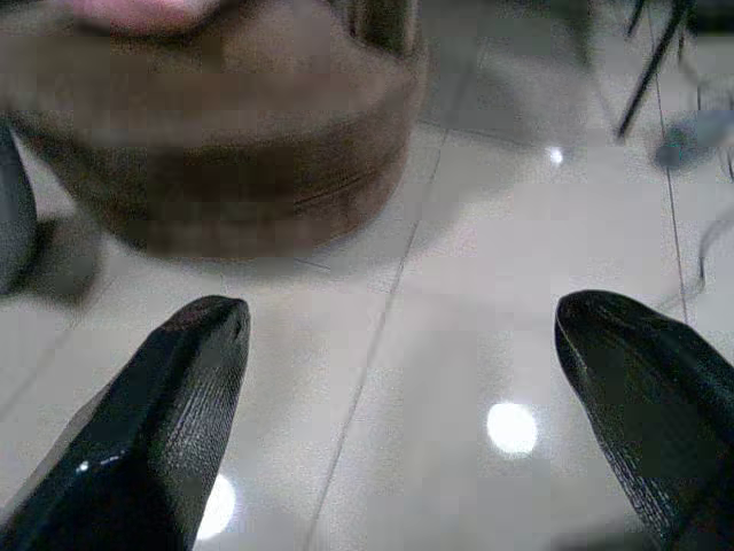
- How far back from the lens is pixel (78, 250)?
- 0.983 m
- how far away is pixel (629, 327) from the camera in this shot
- 0.079 m
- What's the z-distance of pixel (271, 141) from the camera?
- 0.677 m
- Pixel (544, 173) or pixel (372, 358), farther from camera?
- pixel (544, 173)
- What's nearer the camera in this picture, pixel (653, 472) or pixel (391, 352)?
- pixel (653, 472)
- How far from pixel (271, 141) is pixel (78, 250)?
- 0.581 m
